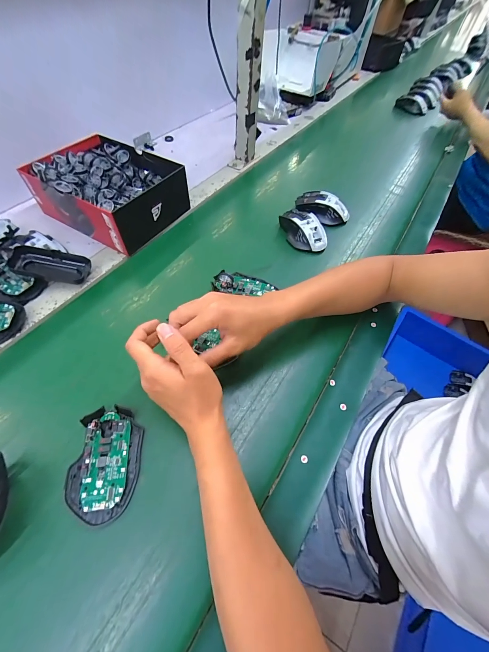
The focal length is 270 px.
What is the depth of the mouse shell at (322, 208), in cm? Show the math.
Opposite edges: (299, 195), (346, 223)
Physical size ≈ 11.5 cm
Apparent size = √((346 - 299)² + (223 - 195)²) = 55 px
Depth = focal length · physical size / apparent size = 270 · 11.5 / 55 = 56.5 cm
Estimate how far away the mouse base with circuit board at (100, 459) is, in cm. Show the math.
Opposite edges: (120, 406), (89, 525)
Physical size ≈ 13.8 cm
Apparent size = √((120 - 89)² + (525 - 406)²) = 123 px
Depth = focal length · physical size / apparent size = 270 · 13.8 / 123 = 30.3 cm
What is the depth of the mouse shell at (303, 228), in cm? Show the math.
Opposite edges: (281, 228), (324, 228)
Physical size ≈ 8.6 cm
Apparent size = 324 - 281 = 43 px
Depth = focal length · physical size / apparent size = 270 · 8.6 / 43 = 54.0 cm
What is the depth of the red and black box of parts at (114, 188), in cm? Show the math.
Opposite edges: (40, 158), (172, 224)
Physical size ≈ 29.0 cm
Apparent size = √((172 - 40)² + (224 - 158)²) = 148 px
Depth = focal length · physical size / apparent size = 270 · 29.0 / 148 = 52.9 cm
